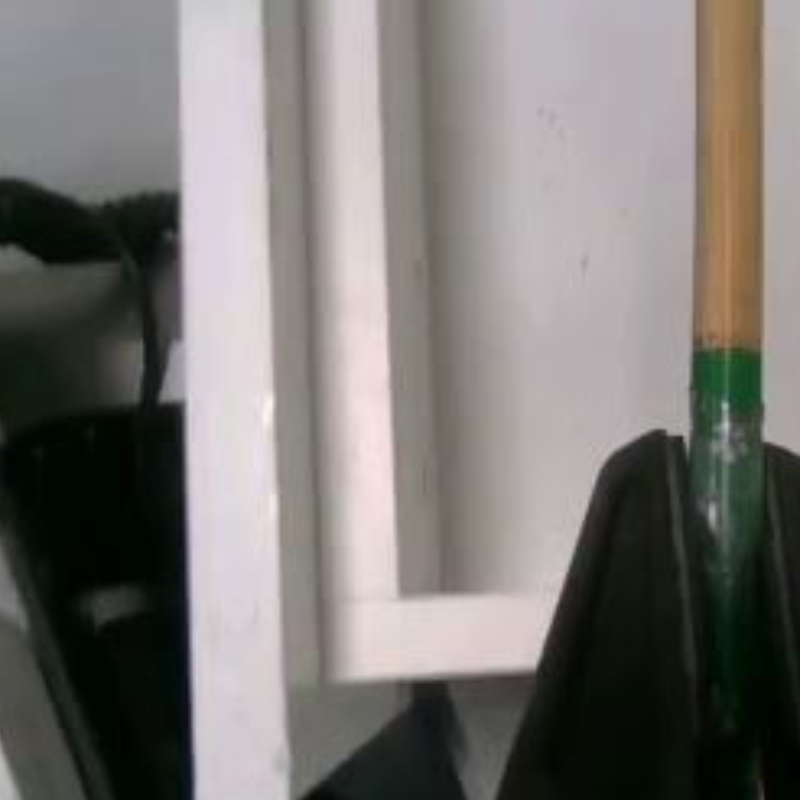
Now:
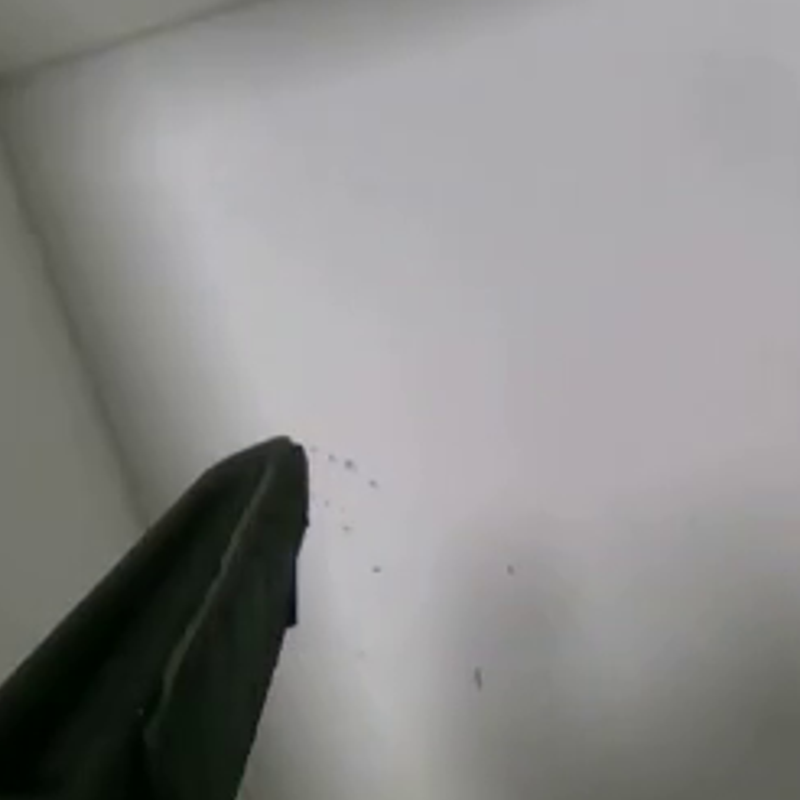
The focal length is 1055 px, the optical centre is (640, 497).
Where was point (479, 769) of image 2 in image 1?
[559, 305]
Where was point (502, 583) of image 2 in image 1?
[609, 205]
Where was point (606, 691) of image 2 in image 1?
[649, 285]
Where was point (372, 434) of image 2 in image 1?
[562, 98]
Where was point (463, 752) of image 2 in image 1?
[553, 293]
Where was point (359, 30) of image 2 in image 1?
out of view
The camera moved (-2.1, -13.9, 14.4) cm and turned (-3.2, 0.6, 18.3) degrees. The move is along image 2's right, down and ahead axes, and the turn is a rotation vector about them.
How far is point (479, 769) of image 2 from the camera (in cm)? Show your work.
Match in image 1: (559, 305)
Lens distortion: small
With the camera's turn undone = (559, 305) rotated by (3.2, -0.6, -18.3) degrees = (481, 282)
Shift in y = 282 − 769 = -487 px
Pixels from centre = 282 − 497 = -215 px
Depth = (focal length × move down − pixels from centre × move ahead) / shift = (1055 × (-13.9) − (-215) × 14.4) / (-487) = (-14664.5 − (-3096)) / (-487) = -11568.5 / (-487) = 23.8 cm
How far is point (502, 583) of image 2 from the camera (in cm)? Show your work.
Match in image 1: (609, 205)
Lens distortion: small
With the camera's turn undone = (609, 205) rotated by (3.2, -0.6, -18.3) degrees = (496, 168)
Shift in y = 168 − 583 = -415 px
Pixels from centre = 168 − 497 = -329 px
Depth = (focal length × move down − pixels from centre × move ahead) / shift = (1055 × (-13.9) − (-329) × 14.4) / (-415) = (-14664.5 − (-4737.6)) / (-415) = -9926.9 / (-415) = 23.9 cm
